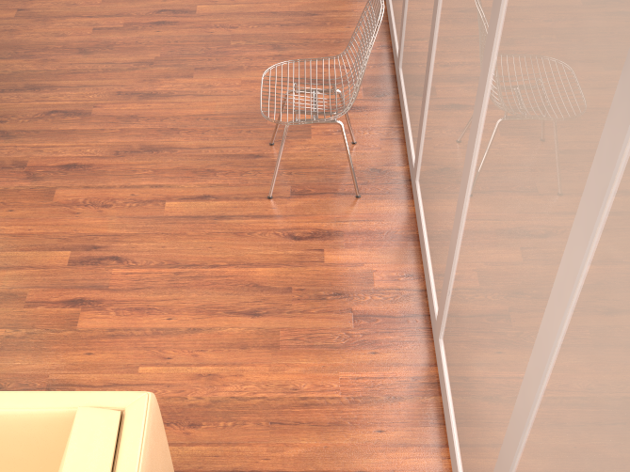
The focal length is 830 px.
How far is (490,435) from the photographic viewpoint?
2.48m

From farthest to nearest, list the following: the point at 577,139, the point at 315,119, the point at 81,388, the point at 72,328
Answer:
the point at 315,119 > the point at 72,328 > the point at 81,388 > the point at 577,139

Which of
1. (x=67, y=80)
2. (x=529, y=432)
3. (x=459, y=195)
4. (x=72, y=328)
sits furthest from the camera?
(x=67, y=80)

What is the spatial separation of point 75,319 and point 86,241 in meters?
0.51

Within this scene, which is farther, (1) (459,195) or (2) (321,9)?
(2) (321,9)

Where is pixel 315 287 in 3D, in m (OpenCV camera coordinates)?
(0.00, 0.23, 3.78)

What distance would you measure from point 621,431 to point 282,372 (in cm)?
206

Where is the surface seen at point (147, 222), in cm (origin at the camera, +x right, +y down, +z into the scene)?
(-83, -7, 411)

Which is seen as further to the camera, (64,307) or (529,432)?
(64,307)

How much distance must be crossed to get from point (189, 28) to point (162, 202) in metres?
1.72

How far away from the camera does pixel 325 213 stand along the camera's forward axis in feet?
13.6

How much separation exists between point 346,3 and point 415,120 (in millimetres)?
1809

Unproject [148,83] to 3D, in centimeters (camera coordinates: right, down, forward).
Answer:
(-99, -90, 503)

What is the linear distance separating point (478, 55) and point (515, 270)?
84 centimetres

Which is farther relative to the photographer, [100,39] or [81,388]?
[100,39]

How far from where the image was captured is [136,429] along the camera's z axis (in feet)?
7.36

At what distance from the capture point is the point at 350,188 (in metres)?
4.31

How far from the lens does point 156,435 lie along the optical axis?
237 cm

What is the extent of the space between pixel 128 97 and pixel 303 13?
1384 millimetres

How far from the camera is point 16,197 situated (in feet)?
13.9

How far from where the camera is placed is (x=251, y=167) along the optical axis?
174 inches

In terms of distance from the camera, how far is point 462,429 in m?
2.89

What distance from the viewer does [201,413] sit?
10.7 ft
